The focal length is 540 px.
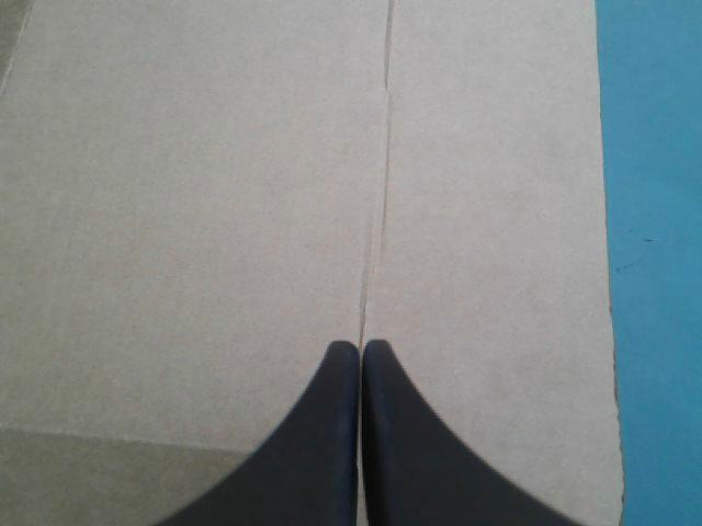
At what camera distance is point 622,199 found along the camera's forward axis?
0.240 metres

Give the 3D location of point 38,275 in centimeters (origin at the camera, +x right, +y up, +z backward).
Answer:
(-13.5, -1.7, -23.8)

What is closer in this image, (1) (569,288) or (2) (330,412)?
(2) (330,412)

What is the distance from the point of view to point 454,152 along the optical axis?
0.825ft

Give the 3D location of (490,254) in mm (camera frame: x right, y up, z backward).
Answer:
(61, -7, -235)

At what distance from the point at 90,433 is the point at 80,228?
8.9 cm

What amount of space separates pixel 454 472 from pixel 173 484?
0.566 ft

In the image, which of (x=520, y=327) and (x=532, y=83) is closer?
(x=520, y=327)

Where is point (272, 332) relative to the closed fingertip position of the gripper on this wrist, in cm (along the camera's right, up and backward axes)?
(-3.4, -0.8, -10.5)

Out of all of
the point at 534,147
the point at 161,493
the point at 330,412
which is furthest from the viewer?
the point at 534,147

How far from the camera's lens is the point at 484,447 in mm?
211

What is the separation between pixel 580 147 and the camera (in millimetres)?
249

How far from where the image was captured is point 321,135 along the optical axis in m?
0.257

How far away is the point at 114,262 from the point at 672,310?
9.31 inches

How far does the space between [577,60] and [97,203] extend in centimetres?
23.6

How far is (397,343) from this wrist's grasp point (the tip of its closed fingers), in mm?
105

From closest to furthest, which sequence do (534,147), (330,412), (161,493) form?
(330,412), (161,493), (534,147)

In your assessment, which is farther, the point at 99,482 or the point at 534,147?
the point at 534,147

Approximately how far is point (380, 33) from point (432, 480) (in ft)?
0.806

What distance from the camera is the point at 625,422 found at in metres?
0.211

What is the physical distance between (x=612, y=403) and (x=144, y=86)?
25.4 cm

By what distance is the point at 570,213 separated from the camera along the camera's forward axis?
9.43 inches

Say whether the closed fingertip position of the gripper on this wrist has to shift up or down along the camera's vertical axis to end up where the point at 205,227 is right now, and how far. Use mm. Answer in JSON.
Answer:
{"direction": "up", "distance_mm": 37}

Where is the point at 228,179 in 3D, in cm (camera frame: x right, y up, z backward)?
(-5.6, 2.7, -25.1)

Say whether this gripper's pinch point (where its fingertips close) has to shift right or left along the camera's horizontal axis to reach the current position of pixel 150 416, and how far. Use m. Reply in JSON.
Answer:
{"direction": "left", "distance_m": 0.081}

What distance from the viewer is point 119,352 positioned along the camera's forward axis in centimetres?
22.6

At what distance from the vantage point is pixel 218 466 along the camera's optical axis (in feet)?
0.692
